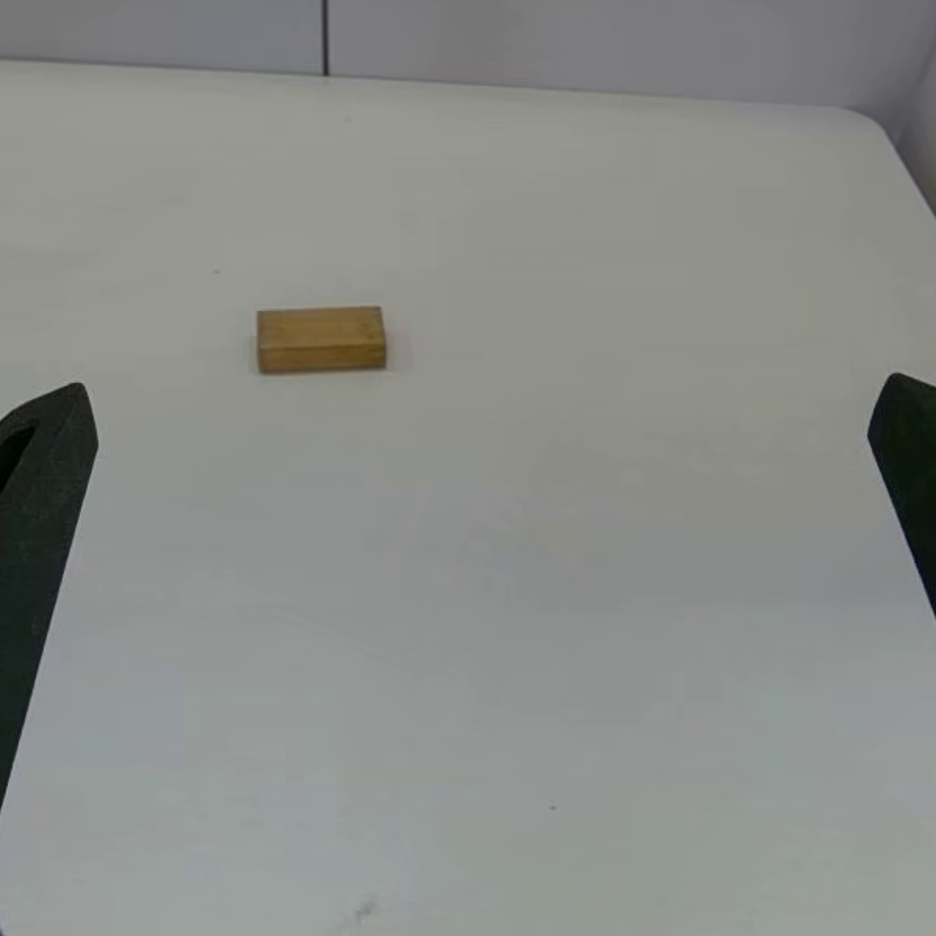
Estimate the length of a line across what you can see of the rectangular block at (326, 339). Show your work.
Physical span ≈ 5.9 cm
Opposite edges: (254, 343), (387, 337)
Apparent span = √((387 - 254)² + (343 - 337)²) = 133 px
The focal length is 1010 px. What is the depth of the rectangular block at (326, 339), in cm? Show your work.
Distance = focal length · physical span / apparent span = 1010 · 5.9 / 133 = 44.8 cm
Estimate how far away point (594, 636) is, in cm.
35.3
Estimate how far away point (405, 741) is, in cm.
32.3
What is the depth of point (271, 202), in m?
0.557
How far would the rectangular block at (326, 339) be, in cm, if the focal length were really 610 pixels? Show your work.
Distance = focal length · physical span / apparent span = 610 · 5.9 / 133 = 27.1 cm
